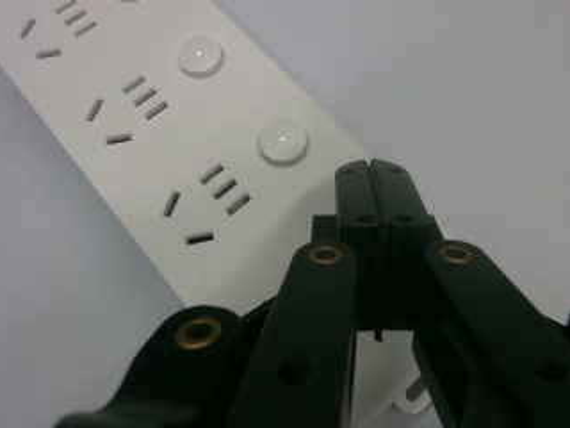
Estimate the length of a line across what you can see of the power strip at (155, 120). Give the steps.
Physical size ~ 6.7 cm
Edge pixels: (85, 175), (253, 45)
Size in pixels = sqrt((253 - 85)**2 + (175 - 45)**2) = 212 px
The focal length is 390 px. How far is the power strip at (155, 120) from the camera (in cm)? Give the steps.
Distance from the camera = focal length * physical size / size in pixels = 390 * 6.7 / 212 = 12.3 cm
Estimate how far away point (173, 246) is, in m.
0.109
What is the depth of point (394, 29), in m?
0.169
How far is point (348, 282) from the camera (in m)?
0.067
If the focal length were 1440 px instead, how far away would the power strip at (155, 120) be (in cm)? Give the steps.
Distance from the camera = focal length * physical size / size in pixels = 1440 * 6.7 / 212 = 45.5 cm
